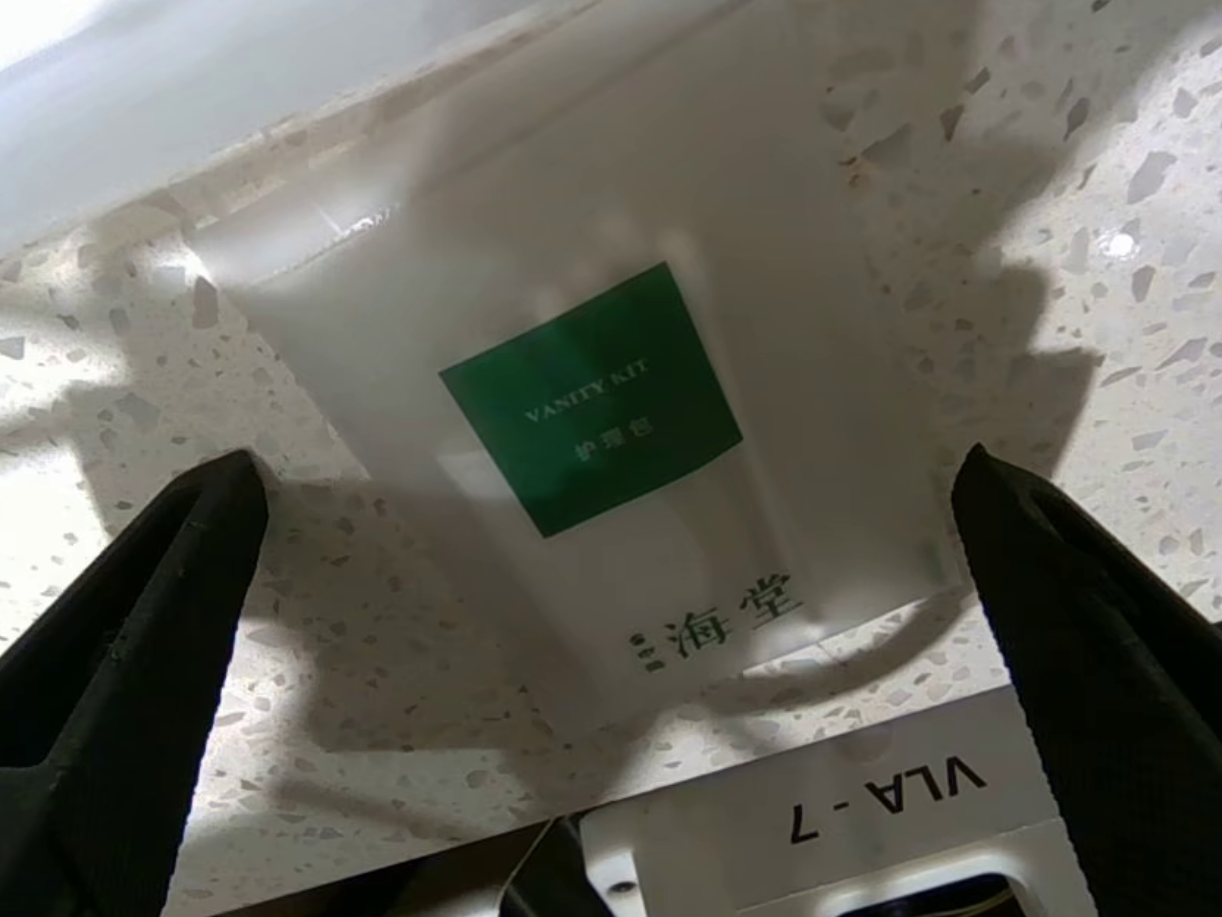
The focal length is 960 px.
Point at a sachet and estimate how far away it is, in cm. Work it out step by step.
Position in the image: (605, 432)
Edge pixels: (363, 465), (852, 252)
Size in pixels = √((852 - 363)² + (465 - 252)²) = 533 px
True size ≈ 6.6 cm
Distance from the camera = focal length × true size / size in pixels = 960 × 6.6 / 533 = 11.9 cm
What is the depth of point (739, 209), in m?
0.107
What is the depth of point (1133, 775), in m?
0.096
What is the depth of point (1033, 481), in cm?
12.2
